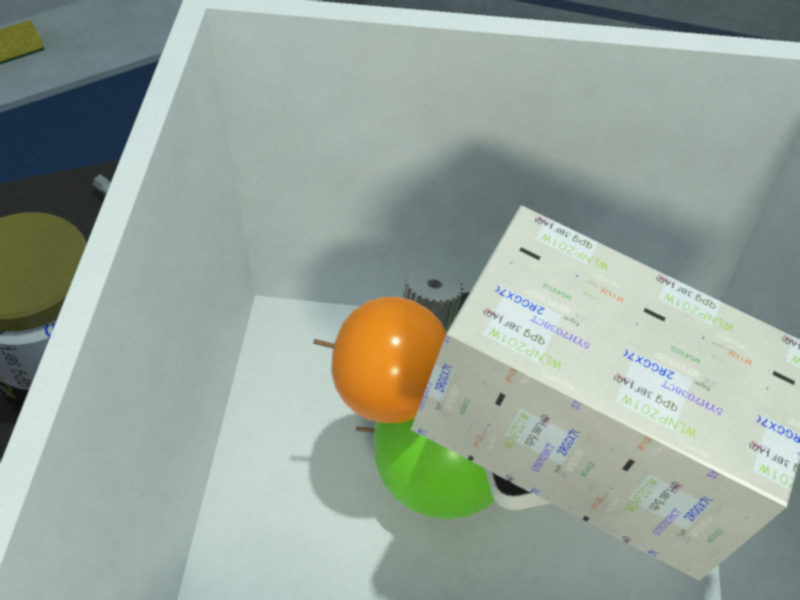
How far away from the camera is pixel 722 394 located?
36.1cm

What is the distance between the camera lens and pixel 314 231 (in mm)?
575

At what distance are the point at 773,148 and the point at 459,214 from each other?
0.162 m

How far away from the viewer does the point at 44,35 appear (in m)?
1.869

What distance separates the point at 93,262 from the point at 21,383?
205mm

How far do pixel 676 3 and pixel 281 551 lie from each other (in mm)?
1165

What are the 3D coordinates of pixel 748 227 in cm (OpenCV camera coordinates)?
(18.3, -3.8, 53.0)

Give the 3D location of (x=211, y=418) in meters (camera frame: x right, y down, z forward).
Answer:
(-0.102, 0.064, 0.549)

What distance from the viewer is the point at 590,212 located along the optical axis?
53.5 centimetres

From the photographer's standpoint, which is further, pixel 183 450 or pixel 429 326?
pixel 183 450

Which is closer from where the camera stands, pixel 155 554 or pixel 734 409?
pixel 734 409

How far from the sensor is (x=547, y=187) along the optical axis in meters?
0.524

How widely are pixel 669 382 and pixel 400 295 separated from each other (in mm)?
273

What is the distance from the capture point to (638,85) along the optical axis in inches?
18.26

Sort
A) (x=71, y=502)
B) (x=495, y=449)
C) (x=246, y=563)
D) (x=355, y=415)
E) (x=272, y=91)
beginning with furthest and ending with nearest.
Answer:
(x=355, y=415), (x=246, y=563), (x=272, y=91), (x=495, y=449), (x=71, y=502)

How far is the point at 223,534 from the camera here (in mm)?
537

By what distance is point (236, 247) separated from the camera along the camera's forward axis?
0.567m
